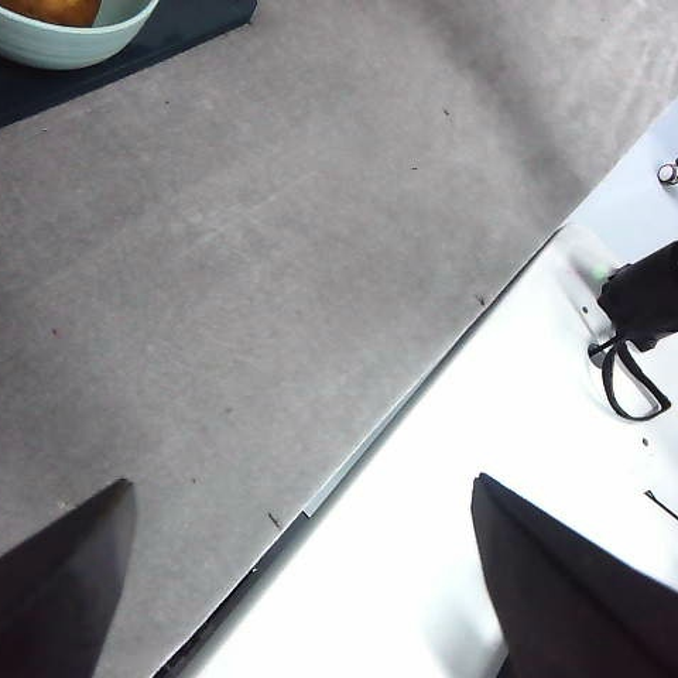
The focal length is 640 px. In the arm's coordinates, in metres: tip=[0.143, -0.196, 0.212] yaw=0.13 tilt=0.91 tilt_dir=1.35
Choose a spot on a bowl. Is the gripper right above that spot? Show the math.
Bowl: at (36, 43)
Going straight down, the gripper lands at: (129, 594)
Gap right in the image ≈ -0.085 m
Gap up in the image ≈ 0.247 m
Image right, in the arm's axes = (cos(yaw), sin(yaw)) = (cos(0.13), sin(0.13)) = (0.992, 0.130)
Image up, in the arm's axes = (-sin(yaw), cos(yaw)) = (-0.130, 0.992)
Move = gap right × image right + gap up × image up = -0.085 × (0.992, 0.130) + 0.247 × (-0.130, 0.992) = (-0.116, 0.234) m
New position = tip + move = (0.143, -0.196) + (-0.116, 0.234) = (0.027, 0.038) m
Distance to move = √((-0.116)² + 0.234²) = 0.261 m
Lined up (within 0.02 m)? 0.261 ≥ 0.02, so no
